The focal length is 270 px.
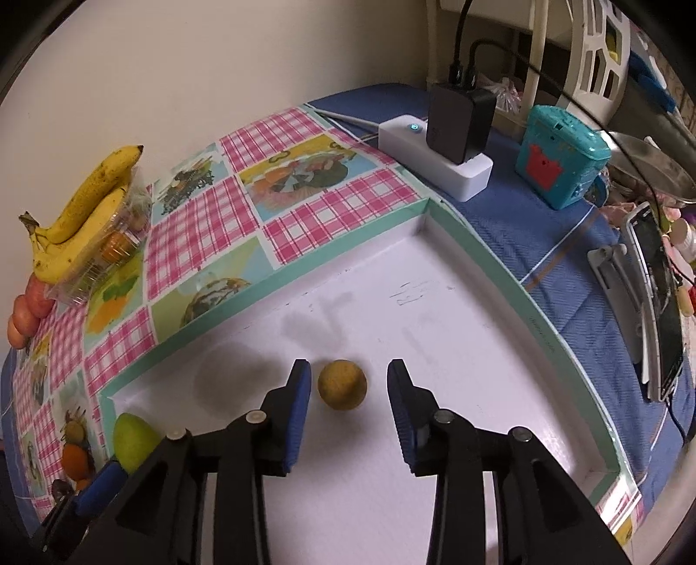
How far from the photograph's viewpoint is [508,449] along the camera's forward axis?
6.2cm

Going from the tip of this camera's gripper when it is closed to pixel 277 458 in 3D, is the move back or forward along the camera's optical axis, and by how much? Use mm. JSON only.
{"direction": "back", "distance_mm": 65}

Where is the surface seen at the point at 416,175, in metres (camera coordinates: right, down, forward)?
(0.066, -0.116, 0.226)

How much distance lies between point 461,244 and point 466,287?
2.9 centimetres

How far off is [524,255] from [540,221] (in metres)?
0.051

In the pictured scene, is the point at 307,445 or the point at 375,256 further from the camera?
the point at 375,256

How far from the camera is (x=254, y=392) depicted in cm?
15.2

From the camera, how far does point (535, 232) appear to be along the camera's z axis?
180 mm

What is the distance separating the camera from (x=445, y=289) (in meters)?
0.167

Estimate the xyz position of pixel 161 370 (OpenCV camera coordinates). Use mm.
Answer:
(-136, 53, 156)

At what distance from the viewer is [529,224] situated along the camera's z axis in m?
0.185

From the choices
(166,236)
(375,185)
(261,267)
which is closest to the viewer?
(261,267)

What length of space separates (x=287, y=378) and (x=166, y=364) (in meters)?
0.093

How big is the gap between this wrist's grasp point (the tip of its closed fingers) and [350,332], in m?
0.037

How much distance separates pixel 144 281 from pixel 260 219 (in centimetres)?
13.3

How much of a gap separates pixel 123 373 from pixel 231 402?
0.091 meters

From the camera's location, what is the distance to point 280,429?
0.246ft

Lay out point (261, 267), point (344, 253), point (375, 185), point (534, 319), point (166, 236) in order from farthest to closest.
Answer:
1. point (166, 236)
2. point (375, 185)
3. point (261, 267)
4. point (344, 253)
5. point (534, 319)

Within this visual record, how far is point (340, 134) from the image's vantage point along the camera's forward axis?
0.907 feet

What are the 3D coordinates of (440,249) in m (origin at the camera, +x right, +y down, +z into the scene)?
(0.066, -0.035, 0.178)

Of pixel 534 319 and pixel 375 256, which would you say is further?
pixel 375 256

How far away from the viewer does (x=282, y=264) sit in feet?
0.623

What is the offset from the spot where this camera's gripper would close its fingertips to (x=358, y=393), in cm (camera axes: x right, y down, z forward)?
(0.5, 1.2, 0.1)

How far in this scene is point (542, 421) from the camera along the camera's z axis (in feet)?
0.393

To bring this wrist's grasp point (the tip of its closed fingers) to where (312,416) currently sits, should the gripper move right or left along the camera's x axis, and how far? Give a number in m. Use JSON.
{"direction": "left", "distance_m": 0.021}

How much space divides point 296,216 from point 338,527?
0.221m
